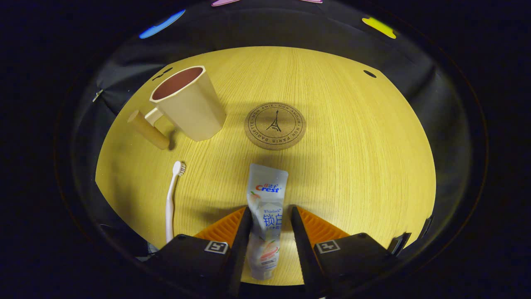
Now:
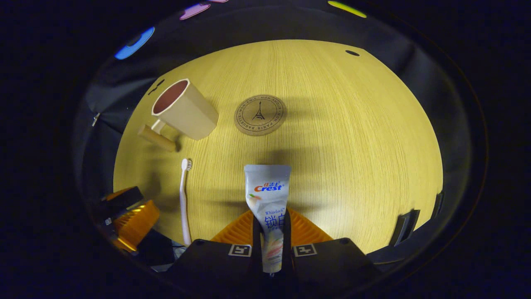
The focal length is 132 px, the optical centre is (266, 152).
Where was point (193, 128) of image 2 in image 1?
[194, 125]
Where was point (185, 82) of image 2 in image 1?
[199, 69]
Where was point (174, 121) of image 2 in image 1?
[174, 113]
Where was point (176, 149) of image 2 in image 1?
[169, 147]
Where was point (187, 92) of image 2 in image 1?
[199, 81]
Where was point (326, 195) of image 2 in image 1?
[335, 222]
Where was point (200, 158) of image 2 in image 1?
[197, 164]
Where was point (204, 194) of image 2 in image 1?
[197, 206]
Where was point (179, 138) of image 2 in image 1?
[174, 134]
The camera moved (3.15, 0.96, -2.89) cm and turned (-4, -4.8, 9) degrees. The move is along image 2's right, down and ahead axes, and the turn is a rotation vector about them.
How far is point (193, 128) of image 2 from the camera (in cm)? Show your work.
Same point in image 1: (194, 125)
Lens distortion: too large to triangulate
Estimated depth ≈ 18.6 cm
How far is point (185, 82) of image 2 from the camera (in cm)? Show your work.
Same point in image 1: (199, 69)
Lens distortion: too large to triangulate
Estimated depth ≈ 15.6 cm
